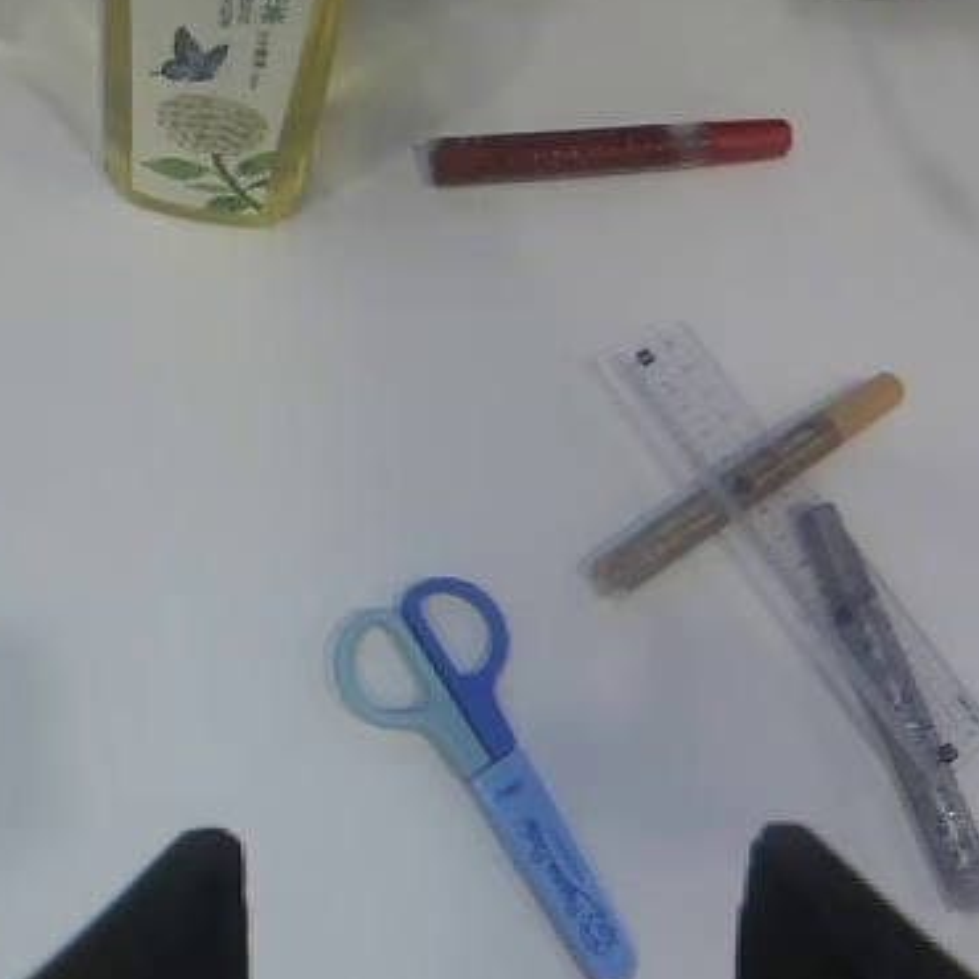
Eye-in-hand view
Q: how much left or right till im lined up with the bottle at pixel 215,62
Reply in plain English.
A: The left-right offset of the bottle at pixel 215,62 with respect to the end effector is 6.8 cm to the left.
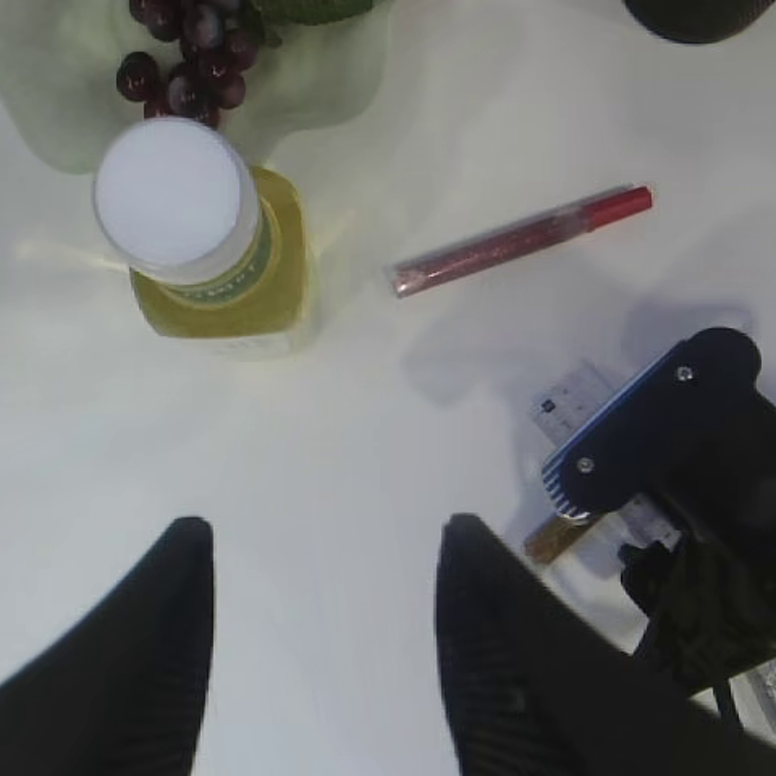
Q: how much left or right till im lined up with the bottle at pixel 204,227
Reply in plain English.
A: The left-right offset of the bottle at pixel 204,227 with respect to the end effector is 2.9 cm to the left.
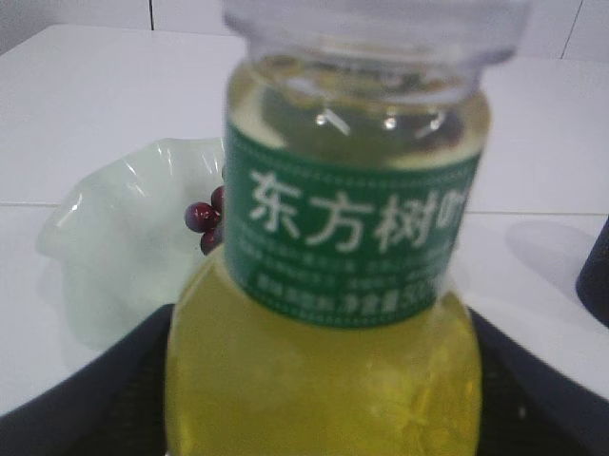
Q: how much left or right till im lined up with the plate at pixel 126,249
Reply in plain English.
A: The left-right offset of the plate at pixel 126,249 with respect to the end effector is 11.0 cm to the left.
